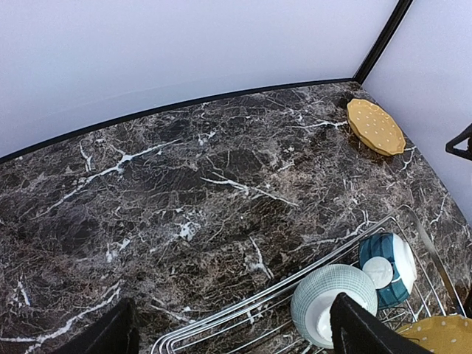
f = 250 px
<question>Which way is the teal bowl located at 315,294, left or right of the gripper jaws?</question>
<answer>right</answer>
<question>How far off is the teal bowl located at 315,294 from whoever took this picture in centimeters?</question>
<answer>24.9</answer>
